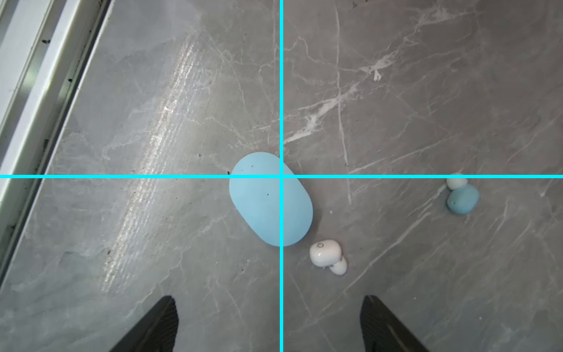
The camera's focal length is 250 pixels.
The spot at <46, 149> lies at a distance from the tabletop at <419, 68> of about 27.4 centimeters.
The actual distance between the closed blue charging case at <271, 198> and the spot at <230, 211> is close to 3.9 centimeters.
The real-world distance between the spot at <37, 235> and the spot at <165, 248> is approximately 8.4 centimeters.
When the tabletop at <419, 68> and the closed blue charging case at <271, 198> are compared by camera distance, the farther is the tabletop.
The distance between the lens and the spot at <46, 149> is 15.9 centimeters.
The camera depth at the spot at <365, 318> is 9.5 centimeters.
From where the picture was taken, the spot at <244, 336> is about 17.3 centimeters away.
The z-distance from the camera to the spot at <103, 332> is 16.2 centimeters.
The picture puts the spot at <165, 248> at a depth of 16.7 centimeters.
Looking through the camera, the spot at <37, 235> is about 15.7 centimeters away.
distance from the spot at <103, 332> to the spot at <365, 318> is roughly 17.1 centimeters
